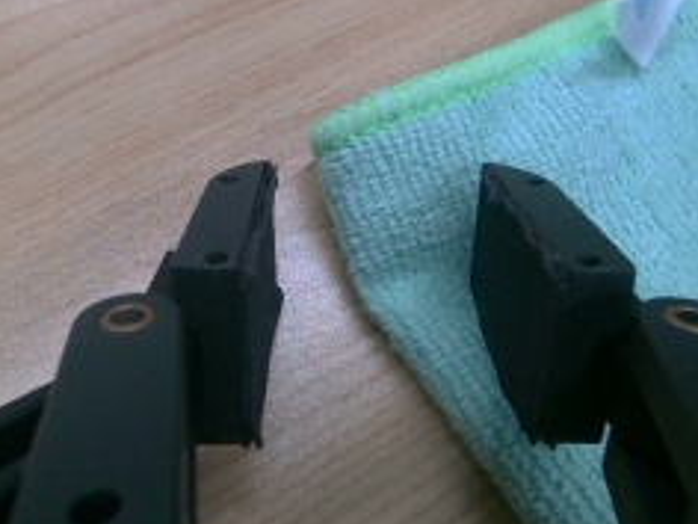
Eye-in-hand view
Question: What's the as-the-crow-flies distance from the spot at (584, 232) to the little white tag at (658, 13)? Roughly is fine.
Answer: Roughly 3 inches

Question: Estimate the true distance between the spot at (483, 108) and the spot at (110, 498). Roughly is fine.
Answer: Roughly 4 inches

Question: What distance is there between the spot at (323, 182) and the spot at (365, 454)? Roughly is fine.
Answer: Roughly 2 inches

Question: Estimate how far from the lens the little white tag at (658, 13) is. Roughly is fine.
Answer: Roughly 5 inches

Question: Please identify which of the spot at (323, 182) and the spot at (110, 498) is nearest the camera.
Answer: The spot at (110, 498)

